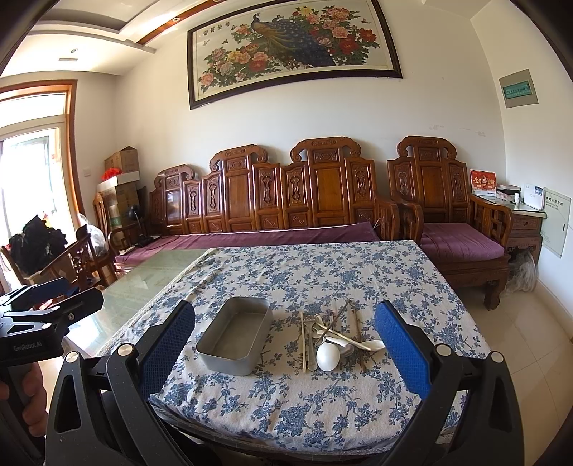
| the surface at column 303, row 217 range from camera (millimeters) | 1615 |
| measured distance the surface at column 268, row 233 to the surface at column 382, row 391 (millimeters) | 1365 |
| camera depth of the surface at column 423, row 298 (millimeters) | 512 |
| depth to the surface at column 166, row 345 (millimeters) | 81 |
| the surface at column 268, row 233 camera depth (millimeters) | 1589 |
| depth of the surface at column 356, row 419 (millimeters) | 257 |
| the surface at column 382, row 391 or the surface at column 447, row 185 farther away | surface at column 447, row 185 |
